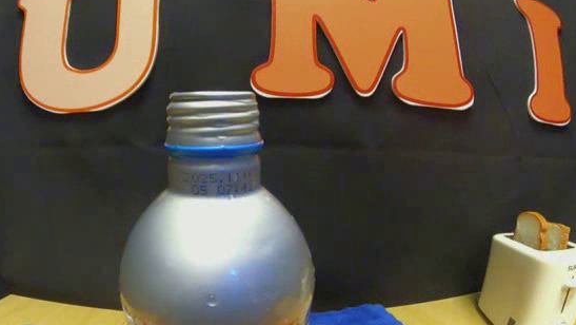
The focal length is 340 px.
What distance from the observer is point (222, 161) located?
91 millimetres

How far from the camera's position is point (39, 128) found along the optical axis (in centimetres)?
43.3

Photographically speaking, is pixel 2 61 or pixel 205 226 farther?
pixel 2 61

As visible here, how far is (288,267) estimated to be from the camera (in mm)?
92

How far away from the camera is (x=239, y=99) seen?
0.093m

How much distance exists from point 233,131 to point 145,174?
41.6 centimetres

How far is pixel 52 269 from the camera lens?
0.451 meters

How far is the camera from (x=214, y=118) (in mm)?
89

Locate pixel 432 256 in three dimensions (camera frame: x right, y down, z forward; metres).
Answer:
(0.257, 0.174, 0.527)

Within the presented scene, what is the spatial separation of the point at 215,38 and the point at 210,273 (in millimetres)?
452

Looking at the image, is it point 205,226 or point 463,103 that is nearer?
point 205,226

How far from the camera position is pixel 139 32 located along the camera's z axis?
445 millimetres

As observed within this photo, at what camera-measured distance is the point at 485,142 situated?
19.97 inches

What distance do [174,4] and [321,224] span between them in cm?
44.1

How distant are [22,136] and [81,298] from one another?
13.46 inches

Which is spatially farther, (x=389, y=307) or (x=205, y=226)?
(x=389, y=307)

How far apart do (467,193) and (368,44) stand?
1.023 feet

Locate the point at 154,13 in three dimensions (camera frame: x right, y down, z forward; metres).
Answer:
(-0.191, -0.267, 0.444)

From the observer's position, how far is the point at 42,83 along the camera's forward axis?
430 mm

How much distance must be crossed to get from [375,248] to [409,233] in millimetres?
63

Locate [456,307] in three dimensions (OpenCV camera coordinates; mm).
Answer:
(337, 292, 528)
